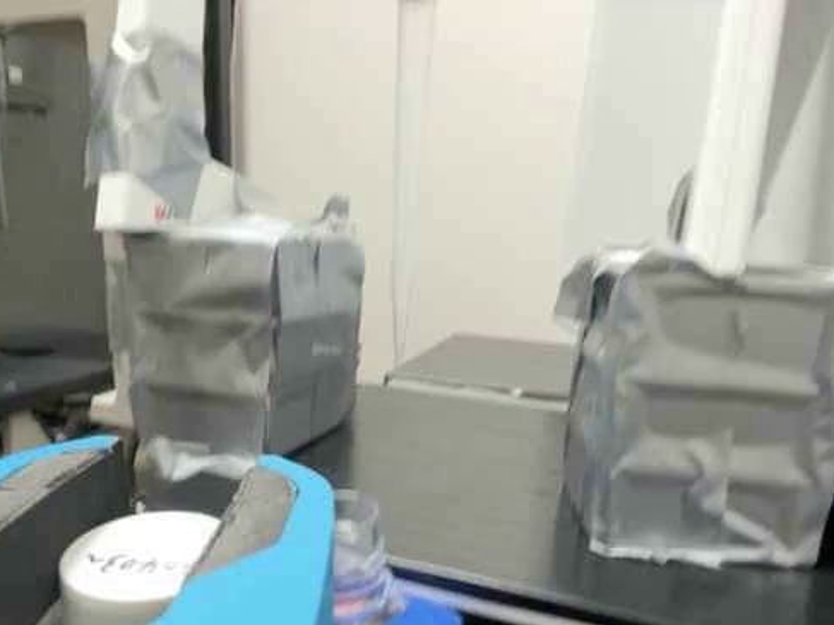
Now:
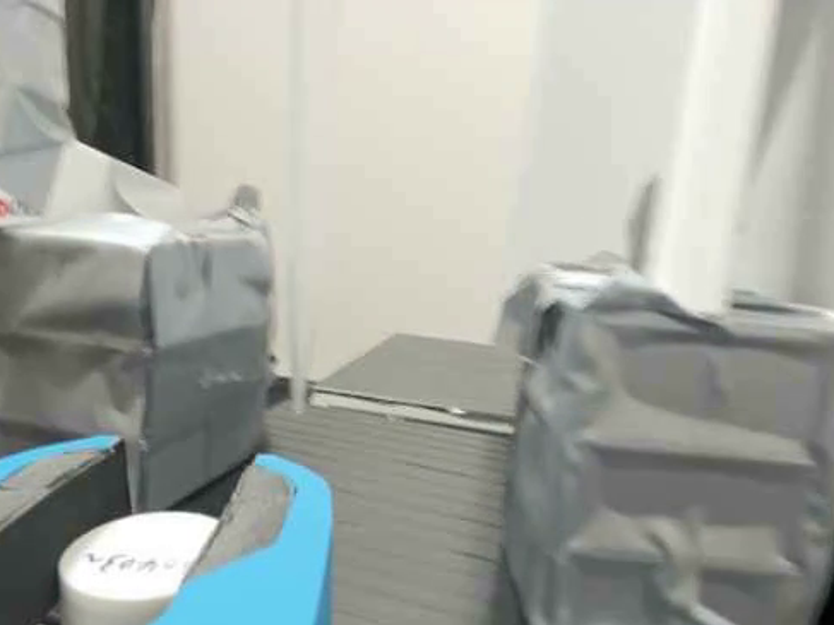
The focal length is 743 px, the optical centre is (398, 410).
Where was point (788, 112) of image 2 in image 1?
[801, 116]
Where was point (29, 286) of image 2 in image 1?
[181, 275]
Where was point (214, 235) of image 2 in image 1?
[321, 235]
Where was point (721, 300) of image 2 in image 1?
[741, 262]
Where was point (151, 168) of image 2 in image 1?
hidden
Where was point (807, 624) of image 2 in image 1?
[817, 526]
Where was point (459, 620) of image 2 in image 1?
[530, 532]
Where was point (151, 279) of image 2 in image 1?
[278, 266]
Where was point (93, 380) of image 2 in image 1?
[230, 349]
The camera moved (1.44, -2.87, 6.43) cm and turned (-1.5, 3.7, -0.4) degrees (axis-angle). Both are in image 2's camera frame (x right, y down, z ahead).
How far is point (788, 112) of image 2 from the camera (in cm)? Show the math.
Match in image 1: (801, 116)
Lens distortion: small
With the camera's turn undone = (801, 116) rotated by (1.5, -3.7, 0.4) degrees = (747, 106)
Shift in x = 747 − 788 = -41 px
Pixels from centre = 747 − 398 = 349 px
Depth = (focal length × move right − pixels from centre × move ahead) ÷ shift = (743 × 1.44 − 349 × 6.43) ÷ (-41) = (1069.92 − 2244.07) ÷ (-41) = -1174.15 ÷ (-41) = 28.6 cm
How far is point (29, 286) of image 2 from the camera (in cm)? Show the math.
Match in image 1: (181, 275)
Lens distortion: small
With the camera's turn undone = (181, 275) rotated by (1.5, -3.7, 0.4) degrees = (128, 250)
Shift in x = 128 − 29 = 99 px
Pixels from centre = 128 − 398 = -270 px
Depth = (focal length × move right − pixels from centre × move ahead) ÷ shift = (743 × 1.44 − (-270) × 6.43) ÷ 99 = (1069.92 − (-1736.1)) ÷ 99 = 2806.02 ÷ 99 = 28.3 cm
